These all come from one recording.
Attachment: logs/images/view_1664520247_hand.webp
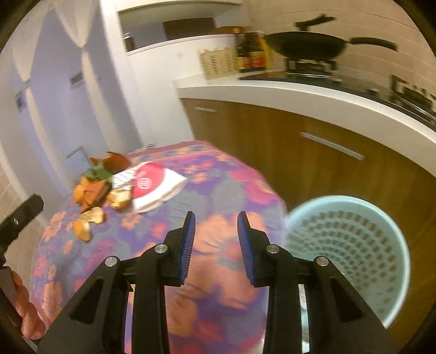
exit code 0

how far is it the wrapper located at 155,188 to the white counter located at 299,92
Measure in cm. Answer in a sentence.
The wrapper located at 155,188 and the white counter located at 299,92 are 32 cm apart.
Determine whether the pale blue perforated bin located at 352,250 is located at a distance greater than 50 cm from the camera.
No.
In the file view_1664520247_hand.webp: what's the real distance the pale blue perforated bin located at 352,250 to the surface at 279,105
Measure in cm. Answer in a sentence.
The distance of the pale blue perforated bin located at 352,250 from the surface at 279,105 is about 37 cm.
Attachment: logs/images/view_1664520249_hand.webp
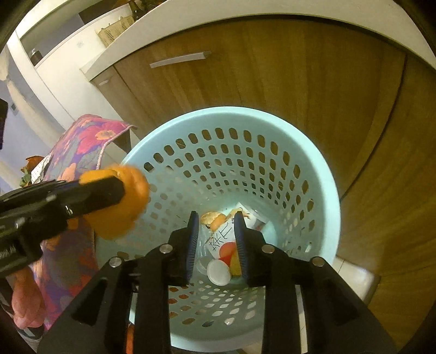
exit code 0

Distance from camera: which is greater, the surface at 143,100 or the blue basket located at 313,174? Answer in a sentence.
Comparing the surface at 143,100 with the blue basket located at 313,174, the object at greater depth is the surface at 143,100.
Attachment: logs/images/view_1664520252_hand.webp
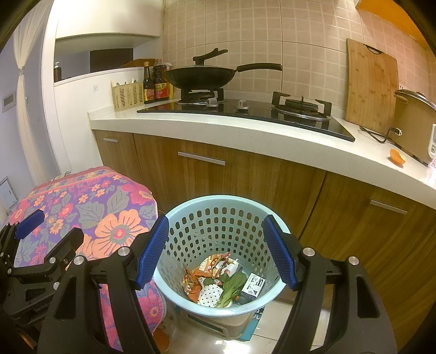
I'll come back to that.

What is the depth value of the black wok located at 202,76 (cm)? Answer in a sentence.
The distance between the lens and the black wok located at 202,76 is 55 cm.
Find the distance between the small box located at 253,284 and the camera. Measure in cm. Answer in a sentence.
The range from the camera to the small box located at 253,284 is 31 cm.
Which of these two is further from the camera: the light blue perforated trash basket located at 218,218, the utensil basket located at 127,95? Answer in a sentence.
Of the light blue perforated trash basket located at 218,218 and the utensil basket located at 127,95, the one with the larger depth is the utensil basket.
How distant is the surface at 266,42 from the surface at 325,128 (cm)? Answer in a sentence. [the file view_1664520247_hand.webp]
The surface at 325,128 and the surface at 266,42 are 43 cm apart.
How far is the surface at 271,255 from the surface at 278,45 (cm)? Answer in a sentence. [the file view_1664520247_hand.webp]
Measured point to point, the surface at 271,255 and the surface at 278,45 are 62 cm apart.
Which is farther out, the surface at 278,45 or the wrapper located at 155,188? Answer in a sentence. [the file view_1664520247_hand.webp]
Looking at the surface at 278,45 and the wrapper located at 155,188, the one further back is the surface at 278,45.
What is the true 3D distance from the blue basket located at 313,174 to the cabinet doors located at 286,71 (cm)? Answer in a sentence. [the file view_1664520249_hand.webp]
Between the blue basket located at 313,174 and the cabinet doors located at 286,71, the distance is 12 cm.
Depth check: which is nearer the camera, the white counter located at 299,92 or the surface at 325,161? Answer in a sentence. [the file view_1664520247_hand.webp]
For the white counter located at 299,92 versus the surface at 325,161, closer to the camera is the white counter located at 299,92.
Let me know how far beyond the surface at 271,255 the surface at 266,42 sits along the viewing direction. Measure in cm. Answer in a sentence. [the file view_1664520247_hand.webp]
The depth of the surface at 266,42 exceeds that of the surface at 271,255 by 37 cm.
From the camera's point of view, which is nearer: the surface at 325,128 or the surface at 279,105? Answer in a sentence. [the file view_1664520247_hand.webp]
Of the surface at 325,128 and the surface at 279,105, the lower depth value goes to the surface at 325,128.
